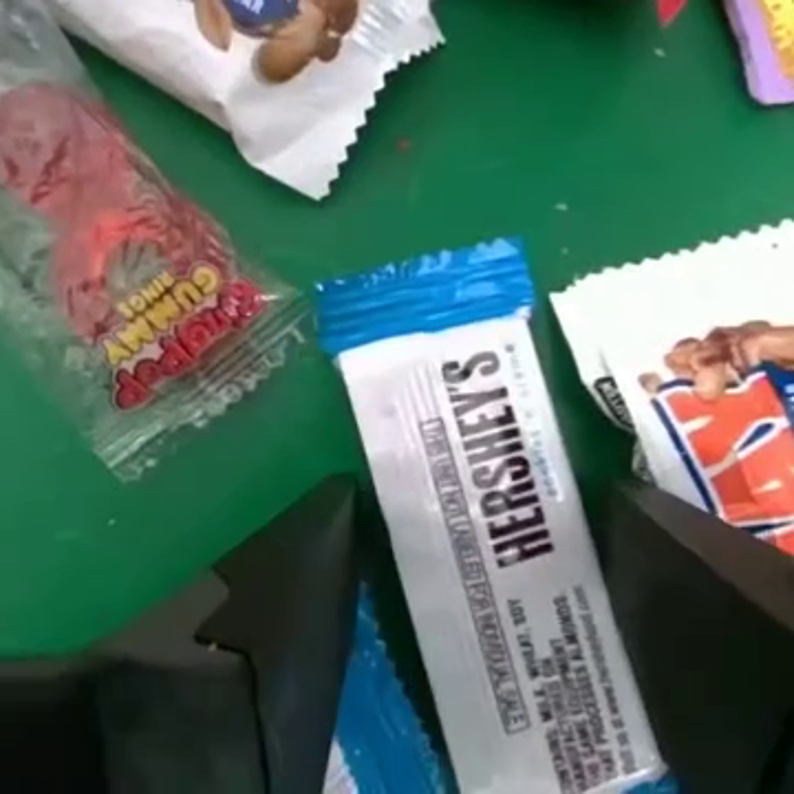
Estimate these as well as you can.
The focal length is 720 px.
Q1. After spinning the image a half circle, would the white peanut bar seen at <759, 431> lie right or left of centre?
A1. left

Q2. Sweeping the blue-and-white chocolate bar seen at <497, 550> farther from the white peanut bar seen at <759, 431>: fingers go on which side of the blue-and-white chocolate bar seen at <497, 550>, right or left, in the camera view?
A2. right

